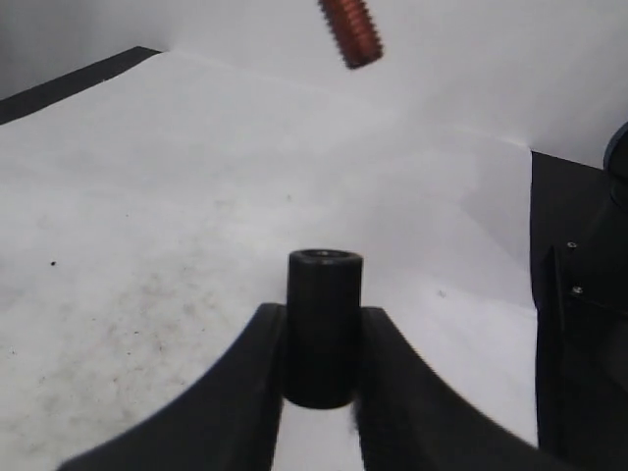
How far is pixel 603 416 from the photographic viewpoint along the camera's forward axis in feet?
1.093

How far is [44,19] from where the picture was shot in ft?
2.739

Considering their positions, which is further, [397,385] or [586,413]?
[586,413]

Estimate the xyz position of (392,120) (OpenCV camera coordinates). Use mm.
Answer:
(113, -136, 700)

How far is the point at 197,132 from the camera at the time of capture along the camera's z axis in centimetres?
59.7

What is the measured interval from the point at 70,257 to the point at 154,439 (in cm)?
37.6

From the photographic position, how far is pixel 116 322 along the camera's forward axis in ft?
1.148

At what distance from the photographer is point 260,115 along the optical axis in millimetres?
661

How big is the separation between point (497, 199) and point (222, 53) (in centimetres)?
48.9

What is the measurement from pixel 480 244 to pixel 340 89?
0.367 meters

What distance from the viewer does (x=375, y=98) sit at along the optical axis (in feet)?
2.390

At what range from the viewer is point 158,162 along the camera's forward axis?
530mm

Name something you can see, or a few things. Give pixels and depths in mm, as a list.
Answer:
- sleeve (324,295): 108 mm

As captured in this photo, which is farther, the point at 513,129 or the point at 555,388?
the point at 513,129

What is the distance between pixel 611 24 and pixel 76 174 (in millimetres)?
621

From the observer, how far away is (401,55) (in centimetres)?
68.0

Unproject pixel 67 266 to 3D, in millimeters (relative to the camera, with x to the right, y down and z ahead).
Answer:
(-196, 41, 388)

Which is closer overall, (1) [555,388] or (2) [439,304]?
(1) [555,388]
